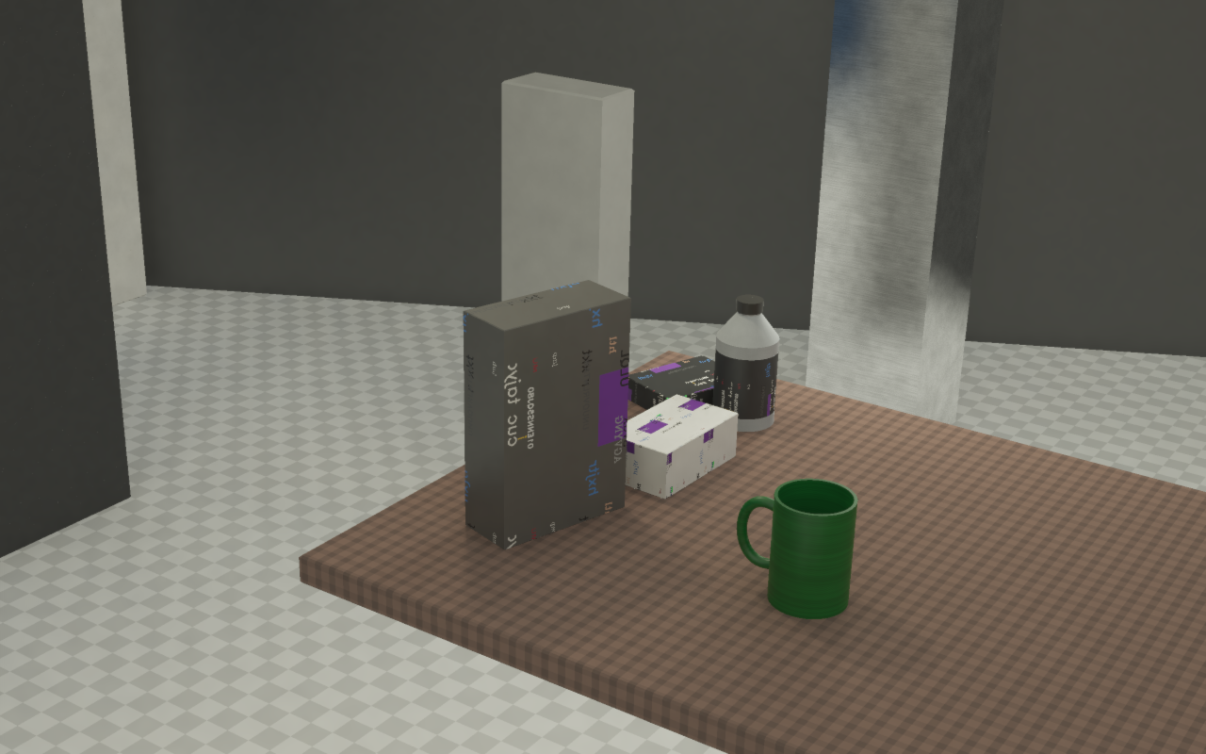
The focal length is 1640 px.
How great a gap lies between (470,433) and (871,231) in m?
2.305

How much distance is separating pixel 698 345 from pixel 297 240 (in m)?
1.203

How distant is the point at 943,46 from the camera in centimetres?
348.1

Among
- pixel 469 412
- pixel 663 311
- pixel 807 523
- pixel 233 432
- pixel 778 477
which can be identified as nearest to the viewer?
pixel 807 523

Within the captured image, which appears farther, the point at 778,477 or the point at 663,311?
the point at 663,311

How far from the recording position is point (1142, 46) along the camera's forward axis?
420.7cm

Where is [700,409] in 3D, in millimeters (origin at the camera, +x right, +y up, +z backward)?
(104, -35, -1753)

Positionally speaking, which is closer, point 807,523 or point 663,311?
point 807,523

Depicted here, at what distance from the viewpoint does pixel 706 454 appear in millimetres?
1713

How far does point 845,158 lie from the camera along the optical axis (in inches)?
145.36

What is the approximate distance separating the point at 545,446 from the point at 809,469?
33.4 centimetres

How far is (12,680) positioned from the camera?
2910 mm

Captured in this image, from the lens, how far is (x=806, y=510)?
1495mm

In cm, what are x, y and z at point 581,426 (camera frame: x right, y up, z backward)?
(-2.0, -4.8, -157.6)

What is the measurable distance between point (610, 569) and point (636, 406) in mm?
383

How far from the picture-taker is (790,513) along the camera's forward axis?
142.9cm

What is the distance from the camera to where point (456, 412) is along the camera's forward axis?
4037 mm
